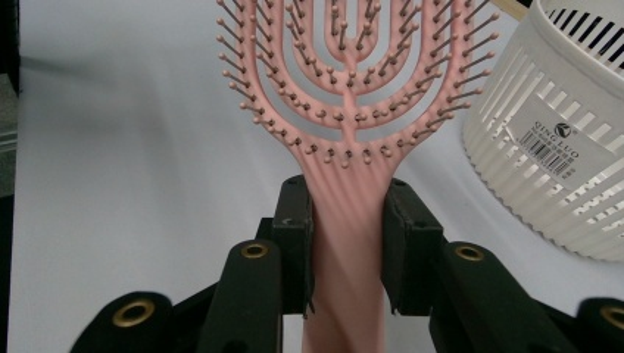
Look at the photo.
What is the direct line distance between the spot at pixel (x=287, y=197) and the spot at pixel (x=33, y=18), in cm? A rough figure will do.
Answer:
35 cm.
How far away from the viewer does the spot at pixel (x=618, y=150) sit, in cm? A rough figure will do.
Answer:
14 cm.
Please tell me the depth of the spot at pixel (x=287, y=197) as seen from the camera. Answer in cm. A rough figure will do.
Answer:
9 cm.
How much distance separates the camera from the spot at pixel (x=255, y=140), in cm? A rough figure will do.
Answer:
23 cm.
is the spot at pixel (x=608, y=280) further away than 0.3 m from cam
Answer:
Nope.
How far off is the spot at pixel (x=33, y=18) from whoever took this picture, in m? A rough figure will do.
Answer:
0.29 m.
